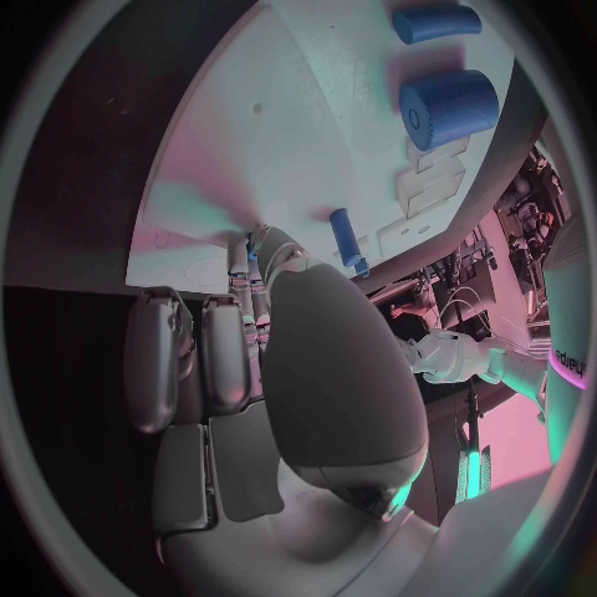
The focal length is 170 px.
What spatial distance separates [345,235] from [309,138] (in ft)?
0.210

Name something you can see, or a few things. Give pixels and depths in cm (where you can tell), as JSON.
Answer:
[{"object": "cylinder", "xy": [448, 106]}, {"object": "peg", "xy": [346, 235], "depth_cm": 12.4}]

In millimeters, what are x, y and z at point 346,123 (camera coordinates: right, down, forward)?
(31, -82, 75)

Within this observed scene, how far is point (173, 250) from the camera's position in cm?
12.7

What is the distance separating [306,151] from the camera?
8.8 centimetres

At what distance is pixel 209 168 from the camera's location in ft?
0.253

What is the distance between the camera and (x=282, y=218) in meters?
0.135

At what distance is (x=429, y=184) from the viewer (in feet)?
0.353

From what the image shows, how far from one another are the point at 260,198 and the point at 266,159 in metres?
0.027

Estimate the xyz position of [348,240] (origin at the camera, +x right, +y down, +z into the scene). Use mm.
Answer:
(42, -35, 123)

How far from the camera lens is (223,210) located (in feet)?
0.352

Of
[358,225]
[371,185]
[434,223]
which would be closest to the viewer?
[371,185]

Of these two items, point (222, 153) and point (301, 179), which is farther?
point (301, 179)

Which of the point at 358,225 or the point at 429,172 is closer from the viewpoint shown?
the point at 429,172

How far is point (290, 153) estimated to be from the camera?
8.7 cm

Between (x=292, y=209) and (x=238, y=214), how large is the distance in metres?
0.044

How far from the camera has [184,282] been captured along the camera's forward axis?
18.0cm

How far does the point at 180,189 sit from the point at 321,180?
3.77 inches
